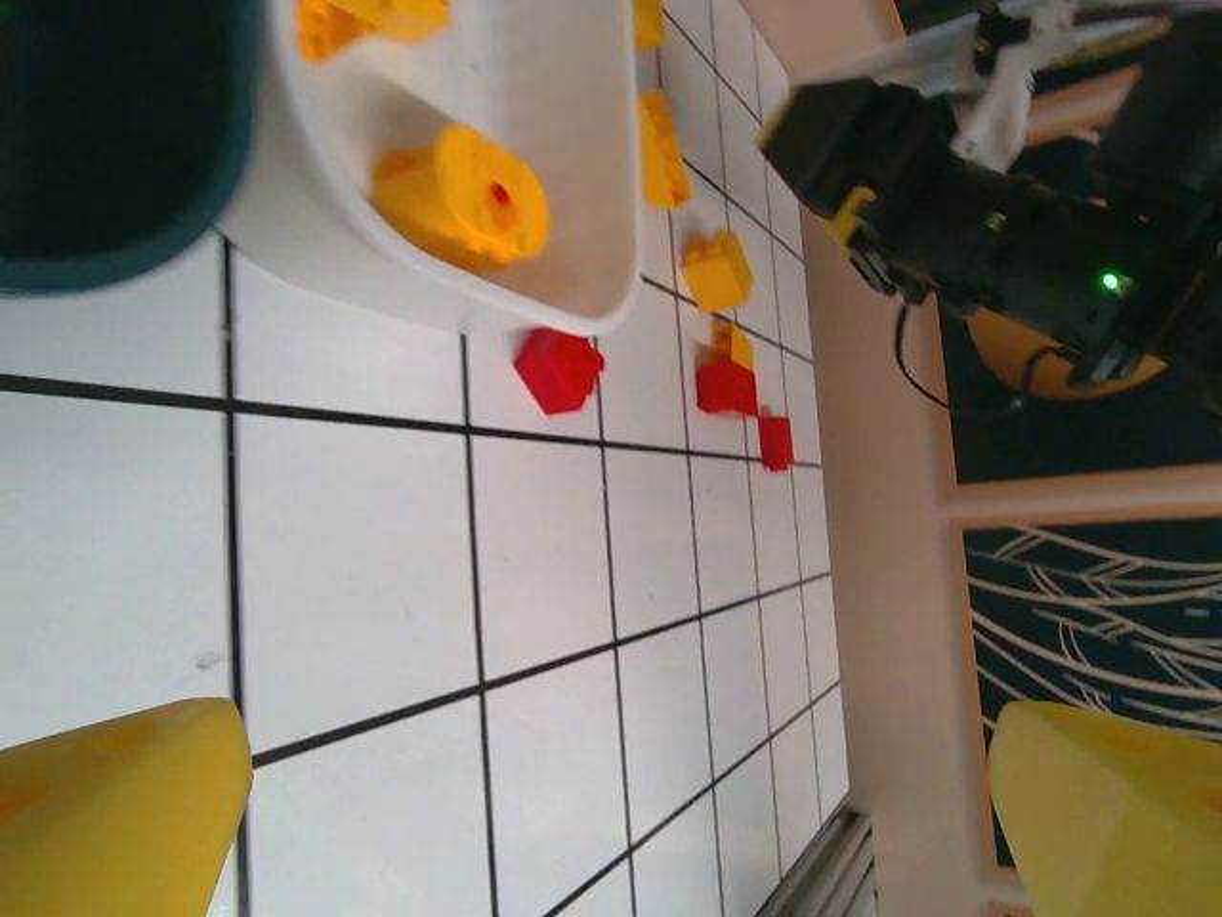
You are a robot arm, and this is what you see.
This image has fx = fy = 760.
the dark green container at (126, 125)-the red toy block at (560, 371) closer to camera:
The dark green container.
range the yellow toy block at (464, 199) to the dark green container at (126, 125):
110 millimeters.
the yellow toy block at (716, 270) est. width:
40 millimeters.
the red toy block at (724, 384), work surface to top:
23 millimeters.
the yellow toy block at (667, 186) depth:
434 millimeters.
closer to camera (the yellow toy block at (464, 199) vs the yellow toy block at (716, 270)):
The yellow toy block at (464, 199).
